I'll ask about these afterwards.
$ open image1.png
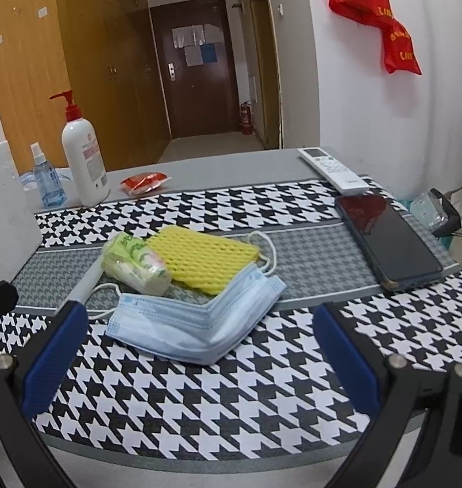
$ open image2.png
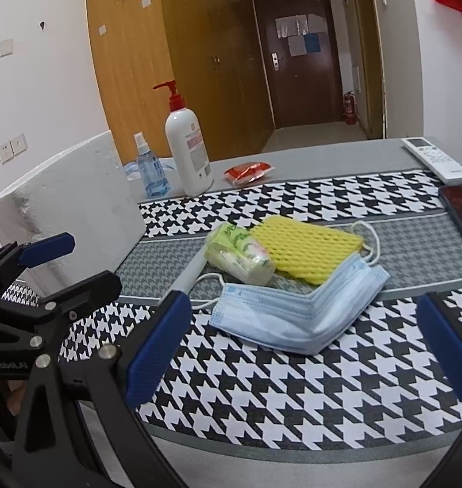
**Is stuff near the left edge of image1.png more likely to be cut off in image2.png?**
No

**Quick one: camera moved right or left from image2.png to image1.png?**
Right

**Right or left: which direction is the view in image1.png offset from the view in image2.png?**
Right

